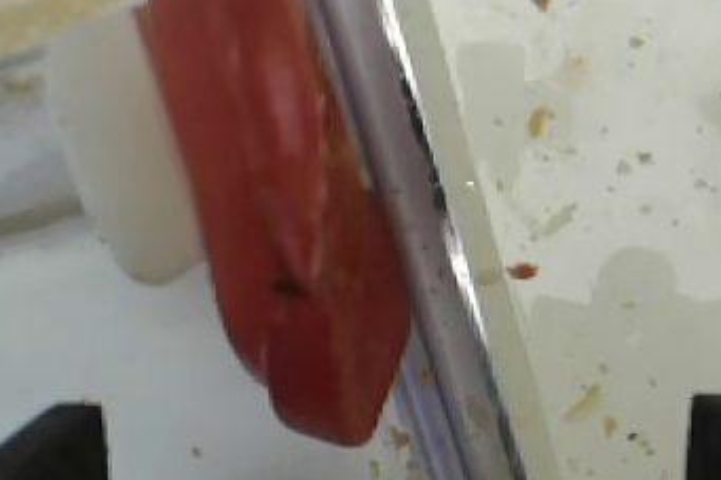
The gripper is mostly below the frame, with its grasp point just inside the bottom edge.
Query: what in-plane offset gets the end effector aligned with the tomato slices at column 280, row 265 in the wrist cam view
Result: left: 17 millimetres, up: 12 millimetres
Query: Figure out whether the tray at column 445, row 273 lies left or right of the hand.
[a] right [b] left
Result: a
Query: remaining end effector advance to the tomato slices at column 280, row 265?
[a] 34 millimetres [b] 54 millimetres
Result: a
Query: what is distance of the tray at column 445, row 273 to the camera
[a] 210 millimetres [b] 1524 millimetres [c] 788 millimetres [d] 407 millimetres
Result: a
